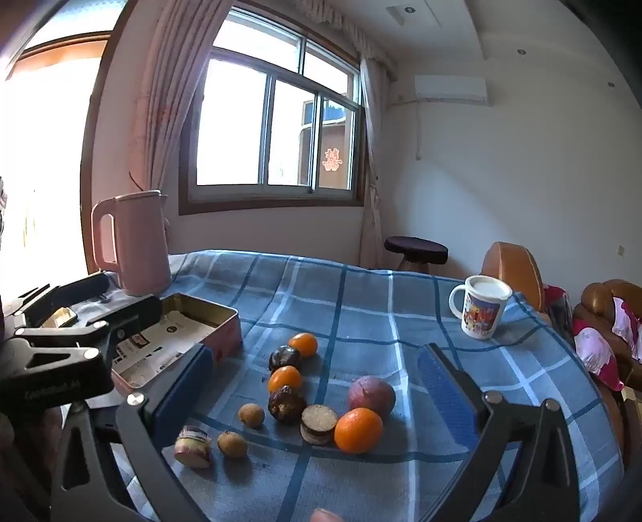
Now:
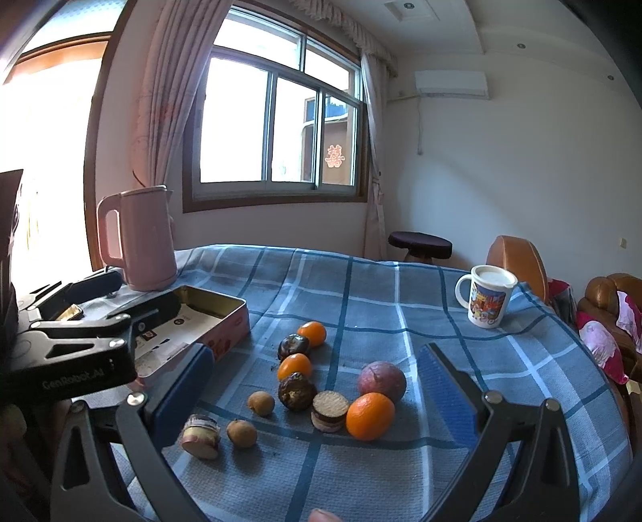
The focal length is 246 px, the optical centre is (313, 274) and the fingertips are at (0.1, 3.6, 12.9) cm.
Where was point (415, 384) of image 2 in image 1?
[405, 397]
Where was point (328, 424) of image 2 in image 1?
[317, 437]
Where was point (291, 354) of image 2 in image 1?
[281, 366]
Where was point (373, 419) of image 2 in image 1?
[361, 434]
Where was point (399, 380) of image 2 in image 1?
[387, 395]
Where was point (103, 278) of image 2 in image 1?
[88, 282]
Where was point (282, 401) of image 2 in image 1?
[272, 414]
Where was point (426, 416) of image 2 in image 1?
[415, 431]
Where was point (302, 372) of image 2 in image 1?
[292, 386]
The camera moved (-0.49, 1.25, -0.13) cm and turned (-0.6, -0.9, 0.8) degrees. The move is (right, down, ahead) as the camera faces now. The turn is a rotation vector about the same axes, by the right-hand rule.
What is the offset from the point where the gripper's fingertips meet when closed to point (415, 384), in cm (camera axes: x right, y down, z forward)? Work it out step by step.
In image 1: (405, 397)
Lens distortion: too large to triangulate
Depth by eye ≈ 24.8 cm
Right of the camera ≈ 11.8 cm
Down from the camera ≈ 12.7 cm
Offset = (right, down, depth) − fingertips = (11.8, 12.7, 24.8) − (0.1, 3.6, 12.9) = (11.7, 9.1, 11.9) cm
Is that point where the fingertips would close? no
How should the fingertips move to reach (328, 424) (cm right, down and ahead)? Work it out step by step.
In image 1: (317, 437)
Lens distortion: too large to triangulate
Depth by eye ≈ 19.4 cm
Right of the camera ≈ 1.4 cm
Down from the camera ≈ 13.6 cm
Offset = (right, down, depth) − fingertips = (1.4, 13.6, 19.4) − (0.1, 3.6, 12.9) = (1.3, 10.0, 6.5) cm
Is that point where the fingertips would close? no
